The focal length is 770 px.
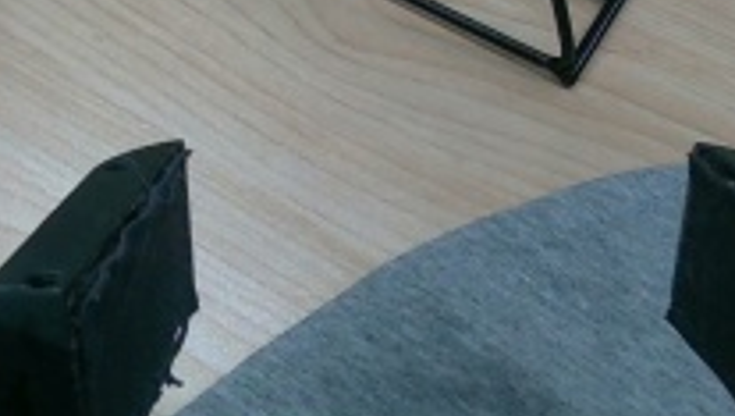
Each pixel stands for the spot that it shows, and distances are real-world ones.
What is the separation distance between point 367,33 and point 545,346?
93 millimetres

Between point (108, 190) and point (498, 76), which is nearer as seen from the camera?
point (108, 190)

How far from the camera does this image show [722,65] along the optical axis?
0.201 m

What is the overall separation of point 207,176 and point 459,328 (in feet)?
0.221

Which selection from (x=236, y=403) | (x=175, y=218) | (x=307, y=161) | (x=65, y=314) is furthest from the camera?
(x=307, y=161)

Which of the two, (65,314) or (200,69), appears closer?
(65,314)

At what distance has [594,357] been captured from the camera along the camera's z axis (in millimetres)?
155

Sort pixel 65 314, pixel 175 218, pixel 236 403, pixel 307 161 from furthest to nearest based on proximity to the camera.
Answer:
pixel 307 161, pixel 236 403, pixel 175 218, pixel 65 314

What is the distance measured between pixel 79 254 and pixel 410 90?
130 millimetres

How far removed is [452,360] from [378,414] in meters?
0.017

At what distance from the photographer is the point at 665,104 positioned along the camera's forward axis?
0.194 metres

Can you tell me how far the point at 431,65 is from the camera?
196 millimetres

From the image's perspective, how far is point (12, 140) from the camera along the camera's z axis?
0.180 m

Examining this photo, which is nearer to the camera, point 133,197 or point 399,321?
point 133,197

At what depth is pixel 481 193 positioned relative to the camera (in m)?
0.179

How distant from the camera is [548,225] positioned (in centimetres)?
16.8

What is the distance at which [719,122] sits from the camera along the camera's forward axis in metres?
0.192

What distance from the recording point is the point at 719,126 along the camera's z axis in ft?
0.627

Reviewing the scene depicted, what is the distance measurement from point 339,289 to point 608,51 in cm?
9.8

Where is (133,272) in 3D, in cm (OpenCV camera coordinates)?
(-2.4, 0.6, 8.0)

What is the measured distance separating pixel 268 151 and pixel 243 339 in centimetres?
4.6

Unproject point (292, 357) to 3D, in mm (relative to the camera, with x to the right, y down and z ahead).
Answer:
(-14, 28, 149)

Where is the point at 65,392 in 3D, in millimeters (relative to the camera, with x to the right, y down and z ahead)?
(-26, 16, 69)
